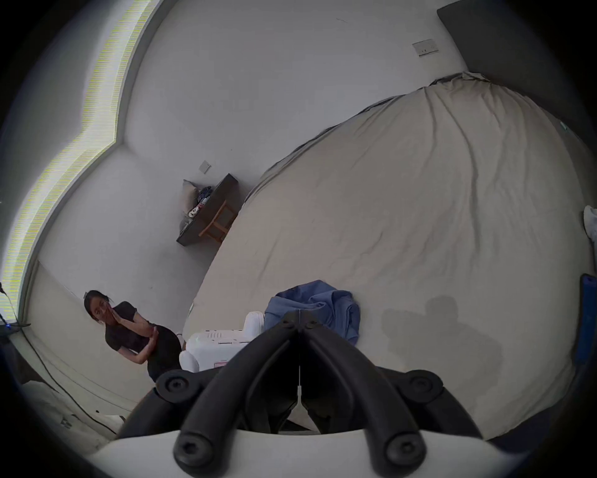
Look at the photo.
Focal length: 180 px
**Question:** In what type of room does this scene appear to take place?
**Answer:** A bedroom

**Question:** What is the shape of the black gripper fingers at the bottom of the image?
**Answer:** They are angled bars that converge to a point at the top.

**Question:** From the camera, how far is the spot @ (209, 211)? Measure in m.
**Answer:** Estimated at 1.41 m.

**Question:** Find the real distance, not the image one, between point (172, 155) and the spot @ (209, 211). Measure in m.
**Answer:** Straight line: 0.98 m.

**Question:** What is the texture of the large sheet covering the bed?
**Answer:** Wrinkled and creased

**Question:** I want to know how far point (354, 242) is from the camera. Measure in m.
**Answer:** Roughly 0.41 m.

